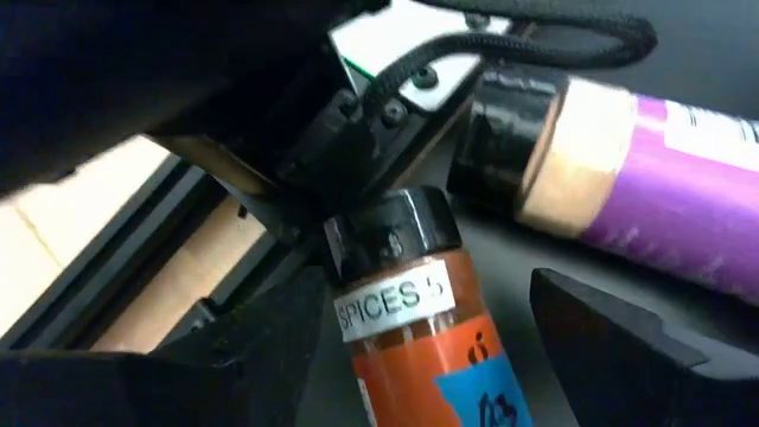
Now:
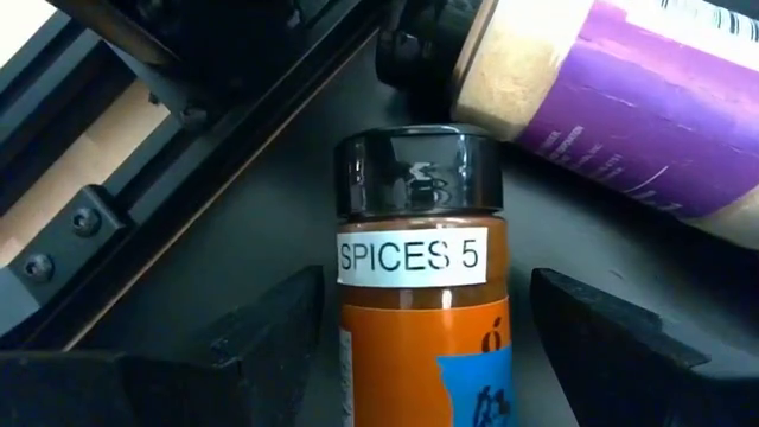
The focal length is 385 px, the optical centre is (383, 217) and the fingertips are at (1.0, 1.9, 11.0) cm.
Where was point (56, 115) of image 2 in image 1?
[166, 236]
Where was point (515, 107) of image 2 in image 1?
[576, 212]
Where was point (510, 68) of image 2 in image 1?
[569, 183]
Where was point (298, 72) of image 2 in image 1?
[372, 192]
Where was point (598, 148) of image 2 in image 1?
[655, 244]
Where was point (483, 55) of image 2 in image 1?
[544, 174]
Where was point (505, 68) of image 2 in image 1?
[565, 183]
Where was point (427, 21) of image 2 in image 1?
[493, 150]
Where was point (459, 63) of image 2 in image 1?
[523, 181]
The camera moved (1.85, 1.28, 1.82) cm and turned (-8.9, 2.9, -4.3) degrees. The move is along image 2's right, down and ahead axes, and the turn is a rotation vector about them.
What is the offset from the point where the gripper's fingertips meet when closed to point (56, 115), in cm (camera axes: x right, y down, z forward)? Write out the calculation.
Same point in image 1: (166, 236)
Lens distortion: small
Corrected for the turn = (166, 236) rotated by (8.9, -2.9, 4.3) degrees = (139, 158)
Shift in x = 139 − 56 = 83 px
Pixels from centre = 139 − 383 = -244 px
Depth = (focal length × move right − pixels from centre × move ahead) / shift = (385 × 1.85 − (-244) × 1.82) / 83 = (712.25 − (-444.08)) / 83 = 1156.33 / 83 = 13.9 cm
Right of the camera = (x − centre x) × depth / focal length = (56 − 383) × 13.9 / 385 = -11.8 cm
Down from the camera = (y − centre y) × depth / focal length = (115 − 217) × 13.9 / 385 = -3.7 cm
Offset = (right, down, depth) − fingertips = (-11.8, -3.7, 13.9) − (1.0, 1.9, 11.0) = (-12.8, -5.6, 2.9) cm
Between the fingers? no
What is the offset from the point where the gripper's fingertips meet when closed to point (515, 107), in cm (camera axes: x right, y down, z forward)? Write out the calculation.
Same point in image 1: (576, 212)
Lens distortion: small
Corrected for the turn = (576, 212) rotated by (8.9, -2.9, 4.3) degrees = (556, 166)
Shift in y = 166 − 107 = 59 px
Pixels from centre = 166 − 217 = -51 px
Depth = (focal length × move down − pixels from centre × move ahead) / shift = (385 × 1.28 − (-51) × 1.82) / 59 = (492.8 − (-92.82)) / 59 = 585.62 / 59 = 9.9 cm
Right of the camera = (x − centre x) × depth / focal length = (515 − 383) × 9.9 / 385 = 3.4 cm
Down from the camera = (y − centre y) × depth / focal length = (107 − 217) × 9.9 / 385 = -2.8 cm
Offset = (right, down, depth) − fingertips = (3.4, -2.8, 9.9) − (1.0, 1.9, 11.0) = (2.4, -4.7, -1.1) cm
Between the fingers? no
